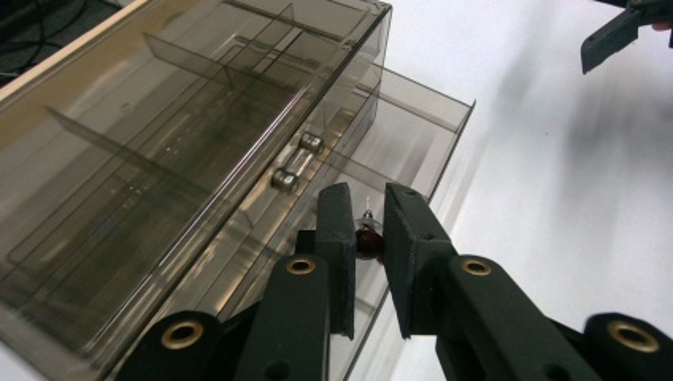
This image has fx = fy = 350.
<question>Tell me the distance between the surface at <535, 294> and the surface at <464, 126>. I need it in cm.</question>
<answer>12.2 cm.</answer>
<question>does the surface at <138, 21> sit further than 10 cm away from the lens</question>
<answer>Yes.</answer>
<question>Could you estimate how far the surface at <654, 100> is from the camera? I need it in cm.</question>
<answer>31.9 cm.</answer>
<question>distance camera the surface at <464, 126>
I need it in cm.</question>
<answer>22.1 cm.</answer>
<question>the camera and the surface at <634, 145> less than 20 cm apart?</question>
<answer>No.</answer>
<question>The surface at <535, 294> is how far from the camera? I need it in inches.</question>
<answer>9.0 in.</answer>
